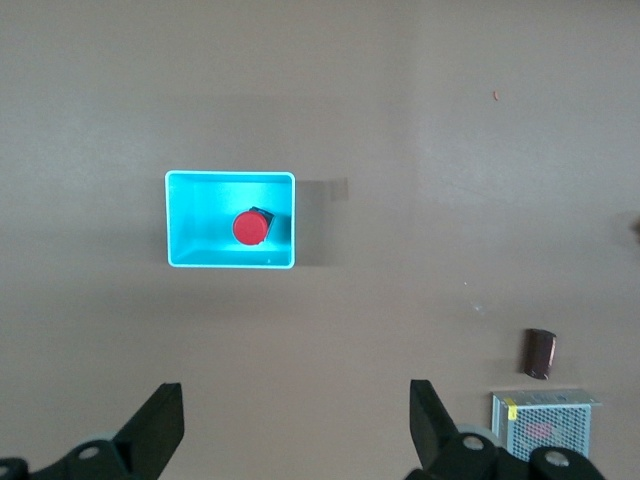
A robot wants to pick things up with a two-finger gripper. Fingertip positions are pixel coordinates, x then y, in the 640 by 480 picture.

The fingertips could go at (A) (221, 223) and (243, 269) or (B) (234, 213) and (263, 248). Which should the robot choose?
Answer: B

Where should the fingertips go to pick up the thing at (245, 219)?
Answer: [[242, 203], [266, 249]]

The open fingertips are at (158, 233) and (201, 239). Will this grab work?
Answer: Yes

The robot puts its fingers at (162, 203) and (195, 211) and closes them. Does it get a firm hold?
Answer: Yes

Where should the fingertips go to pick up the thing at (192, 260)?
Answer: [[236, 249], [237, 271]]

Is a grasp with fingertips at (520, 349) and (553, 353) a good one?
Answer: Yes

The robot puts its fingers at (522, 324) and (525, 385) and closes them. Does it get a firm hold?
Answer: No

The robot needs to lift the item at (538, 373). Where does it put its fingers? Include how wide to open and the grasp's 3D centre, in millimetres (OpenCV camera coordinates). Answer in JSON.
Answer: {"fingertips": [[535, 382], [536, 321]], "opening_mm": 88, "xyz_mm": [289, 146, 522]}

